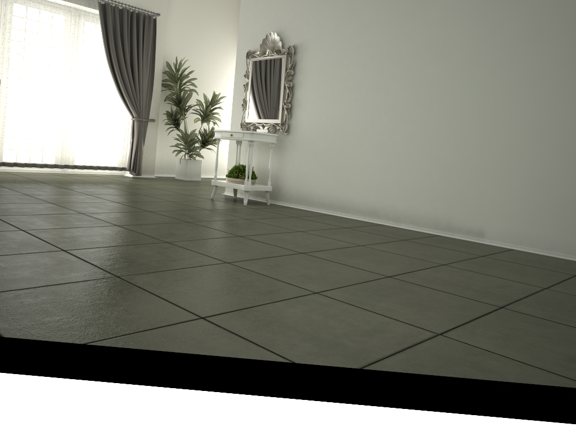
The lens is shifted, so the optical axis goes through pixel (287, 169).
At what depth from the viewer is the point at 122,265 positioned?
238 cm

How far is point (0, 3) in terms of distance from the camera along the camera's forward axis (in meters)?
6.51

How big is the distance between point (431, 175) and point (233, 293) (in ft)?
9.36

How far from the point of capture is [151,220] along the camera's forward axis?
12.4 feet

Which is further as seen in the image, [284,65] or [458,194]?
[284,65]

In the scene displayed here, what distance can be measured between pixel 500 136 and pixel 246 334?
316cm

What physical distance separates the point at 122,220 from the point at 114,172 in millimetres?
4743

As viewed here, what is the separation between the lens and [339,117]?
5194 millimetres

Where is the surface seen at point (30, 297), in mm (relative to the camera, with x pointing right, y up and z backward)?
(-932, -466, -1798)

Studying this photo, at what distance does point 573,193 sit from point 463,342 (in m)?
2.49

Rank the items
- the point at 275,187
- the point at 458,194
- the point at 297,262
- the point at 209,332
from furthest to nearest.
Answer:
the point at 275,187 → the point at 458,194 → the point at 297,262 → the point at 209,332

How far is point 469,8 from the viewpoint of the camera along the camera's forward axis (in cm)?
425

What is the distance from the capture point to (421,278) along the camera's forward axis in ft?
8.66

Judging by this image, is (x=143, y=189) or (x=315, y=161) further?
(x=143, y=189)

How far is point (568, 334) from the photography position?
6.26ft

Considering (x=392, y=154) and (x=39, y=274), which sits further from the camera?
(x=392, y=154)

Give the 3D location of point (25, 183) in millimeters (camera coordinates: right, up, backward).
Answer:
(-2995, -167, -5669)

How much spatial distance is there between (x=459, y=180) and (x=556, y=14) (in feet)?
4.84

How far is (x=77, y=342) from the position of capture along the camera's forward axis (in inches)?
56.8

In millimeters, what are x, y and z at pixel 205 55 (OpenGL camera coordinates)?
(-1545, 2120, -9310)

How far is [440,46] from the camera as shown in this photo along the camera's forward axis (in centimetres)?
443

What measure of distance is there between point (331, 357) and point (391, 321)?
1.53 ft

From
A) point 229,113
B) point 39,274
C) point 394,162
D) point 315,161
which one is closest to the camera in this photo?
point 39,274
